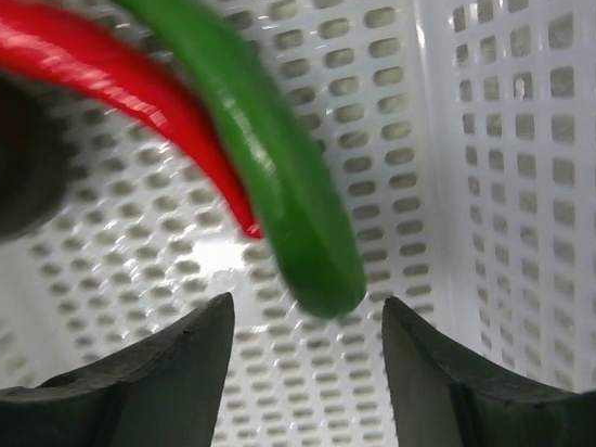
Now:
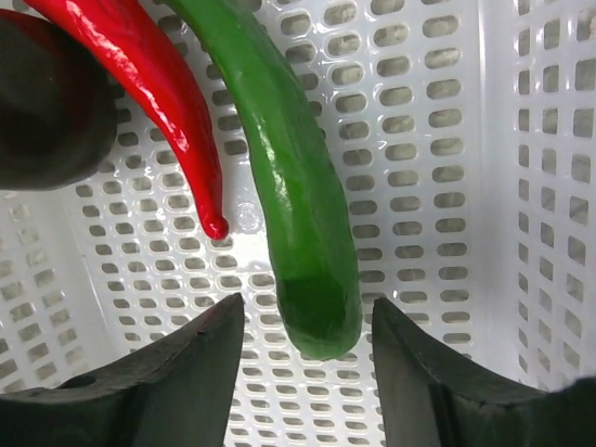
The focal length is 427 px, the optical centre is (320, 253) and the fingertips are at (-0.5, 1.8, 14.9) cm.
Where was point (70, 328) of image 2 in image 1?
[33, 375]
